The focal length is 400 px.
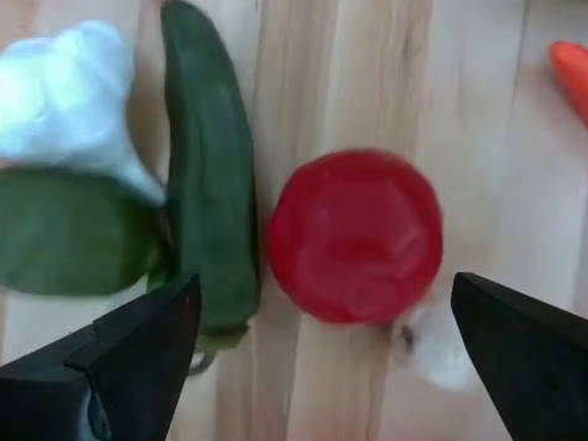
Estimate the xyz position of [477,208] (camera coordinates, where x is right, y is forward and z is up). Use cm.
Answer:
(8.6, 18.7, 0.5)

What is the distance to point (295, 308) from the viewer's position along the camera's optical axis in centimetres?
18.1

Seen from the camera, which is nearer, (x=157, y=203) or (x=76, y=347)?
(x=76, y=347)

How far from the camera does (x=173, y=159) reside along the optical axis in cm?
15.1

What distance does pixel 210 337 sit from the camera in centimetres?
15.1

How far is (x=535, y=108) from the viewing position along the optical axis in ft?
0.62

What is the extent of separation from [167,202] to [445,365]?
0.12 m

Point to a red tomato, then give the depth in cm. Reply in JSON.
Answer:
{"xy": [354, 235], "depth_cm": 12.7}

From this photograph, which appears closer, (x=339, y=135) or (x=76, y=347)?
(x=76, y=347)

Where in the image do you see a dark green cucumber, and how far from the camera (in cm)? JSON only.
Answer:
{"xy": [211, 172], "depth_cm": 15.0}

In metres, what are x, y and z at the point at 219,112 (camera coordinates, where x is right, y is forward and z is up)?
(-0.028, 0.151, 0.041)

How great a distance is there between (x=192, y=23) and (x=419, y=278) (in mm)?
122

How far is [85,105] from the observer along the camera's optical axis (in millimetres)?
132

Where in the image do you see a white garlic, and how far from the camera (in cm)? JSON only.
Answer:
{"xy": [60, 91], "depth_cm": 12.6}

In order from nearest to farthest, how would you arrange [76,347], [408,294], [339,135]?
[76,347]
[408,294]
[339,135]

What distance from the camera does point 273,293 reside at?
180 millimetres

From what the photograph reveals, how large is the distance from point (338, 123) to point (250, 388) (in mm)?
128

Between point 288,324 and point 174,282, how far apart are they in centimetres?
9.2

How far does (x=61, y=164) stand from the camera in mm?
144

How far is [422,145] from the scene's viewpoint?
0.18m
